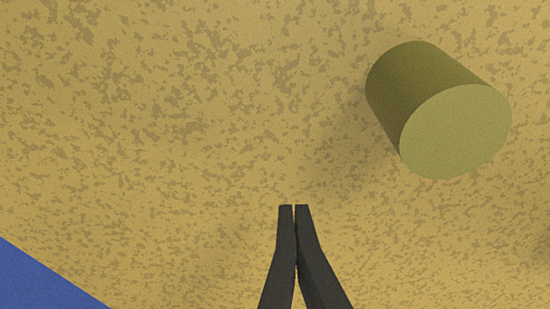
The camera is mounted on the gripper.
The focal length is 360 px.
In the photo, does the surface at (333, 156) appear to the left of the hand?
No.
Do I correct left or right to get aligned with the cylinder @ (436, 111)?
For the cylinder @ (436, 111), it's right.
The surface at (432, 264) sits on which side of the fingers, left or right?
Going by the photo, right.
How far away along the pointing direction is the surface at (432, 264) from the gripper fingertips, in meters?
Around 0.043 m to go.
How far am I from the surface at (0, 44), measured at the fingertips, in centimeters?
Roughly 13.3 cm.
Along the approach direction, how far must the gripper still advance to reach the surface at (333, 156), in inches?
Something like 1.5 in.
